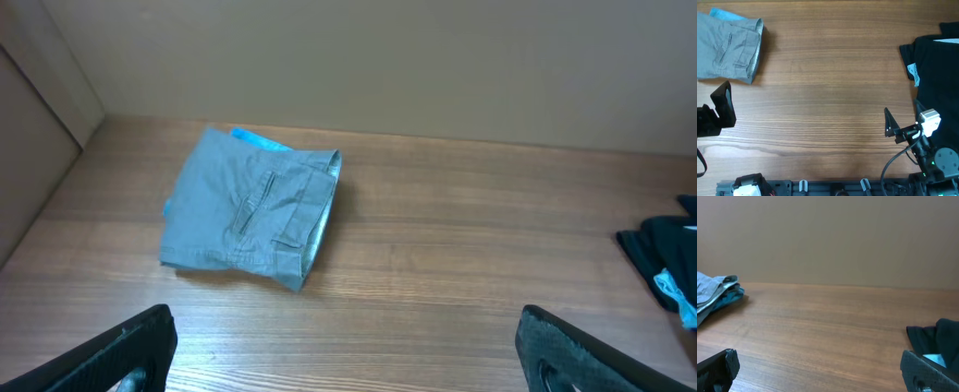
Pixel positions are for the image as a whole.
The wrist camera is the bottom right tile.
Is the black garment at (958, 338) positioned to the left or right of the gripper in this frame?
right
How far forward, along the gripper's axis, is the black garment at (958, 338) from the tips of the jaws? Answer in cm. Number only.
20.3
